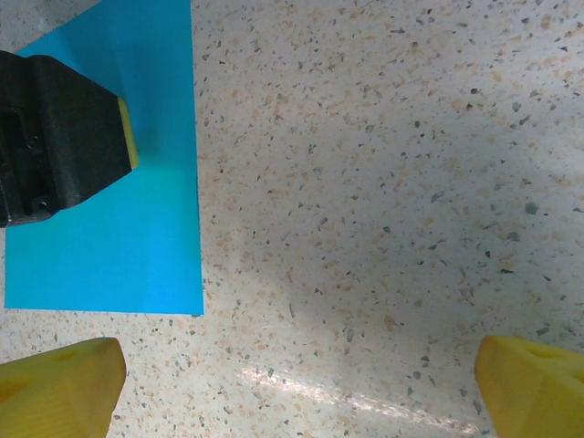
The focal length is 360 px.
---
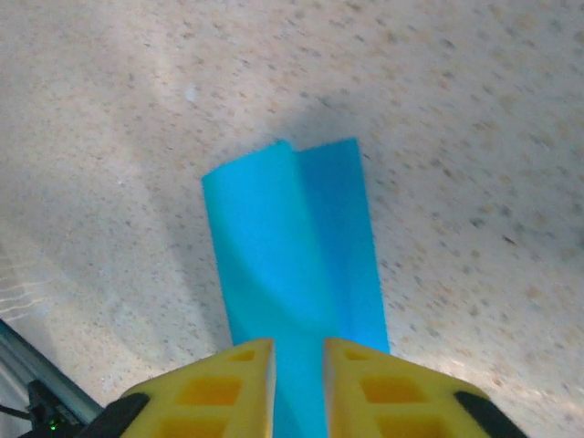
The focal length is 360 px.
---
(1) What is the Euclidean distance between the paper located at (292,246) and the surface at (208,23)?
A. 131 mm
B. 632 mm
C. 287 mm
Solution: A.
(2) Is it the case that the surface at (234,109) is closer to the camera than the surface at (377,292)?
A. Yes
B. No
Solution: B.
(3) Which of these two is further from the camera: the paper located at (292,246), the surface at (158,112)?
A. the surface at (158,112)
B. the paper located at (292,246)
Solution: A.
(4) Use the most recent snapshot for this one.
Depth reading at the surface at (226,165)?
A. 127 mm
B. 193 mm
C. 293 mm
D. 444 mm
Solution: B.
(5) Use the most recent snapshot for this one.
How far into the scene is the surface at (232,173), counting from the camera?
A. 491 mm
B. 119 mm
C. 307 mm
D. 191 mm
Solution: D.
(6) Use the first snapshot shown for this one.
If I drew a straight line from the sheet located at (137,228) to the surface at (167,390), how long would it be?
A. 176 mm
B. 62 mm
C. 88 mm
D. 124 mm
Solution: C.
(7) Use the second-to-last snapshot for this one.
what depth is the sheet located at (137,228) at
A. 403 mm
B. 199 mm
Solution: B.
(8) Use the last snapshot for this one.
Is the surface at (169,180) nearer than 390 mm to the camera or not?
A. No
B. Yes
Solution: B.
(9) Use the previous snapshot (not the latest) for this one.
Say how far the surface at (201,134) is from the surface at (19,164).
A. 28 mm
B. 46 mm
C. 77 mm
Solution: C.
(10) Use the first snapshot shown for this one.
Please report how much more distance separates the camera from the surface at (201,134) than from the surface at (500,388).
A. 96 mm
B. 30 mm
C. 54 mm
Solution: A.
